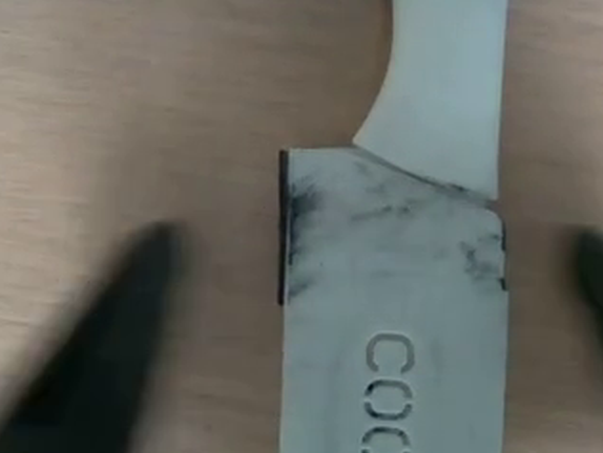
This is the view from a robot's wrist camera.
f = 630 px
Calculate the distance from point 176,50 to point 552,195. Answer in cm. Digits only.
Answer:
9.3
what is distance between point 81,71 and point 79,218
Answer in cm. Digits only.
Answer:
3.4
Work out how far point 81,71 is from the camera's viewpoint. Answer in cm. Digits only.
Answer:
14.8
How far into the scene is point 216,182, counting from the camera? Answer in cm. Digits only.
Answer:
14.5
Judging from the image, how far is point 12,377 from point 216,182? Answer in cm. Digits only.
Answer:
6.6
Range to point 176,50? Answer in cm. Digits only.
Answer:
14.7
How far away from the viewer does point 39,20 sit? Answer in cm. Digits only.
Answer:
14.9
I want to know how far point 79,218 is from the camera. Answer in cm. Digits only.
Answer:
14.7
